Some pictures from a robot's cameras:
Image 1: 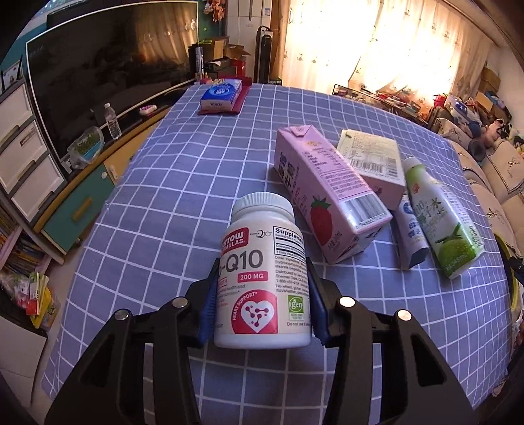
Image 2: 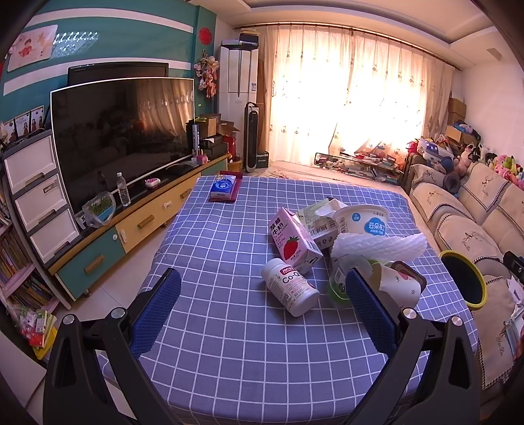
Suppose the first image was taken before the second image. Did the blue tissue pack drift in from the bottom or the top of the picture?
the top
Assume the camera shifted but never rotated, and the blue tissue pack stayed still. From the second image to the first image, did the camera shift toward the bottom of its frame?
yes
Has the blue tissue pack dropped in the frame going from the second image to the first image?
no
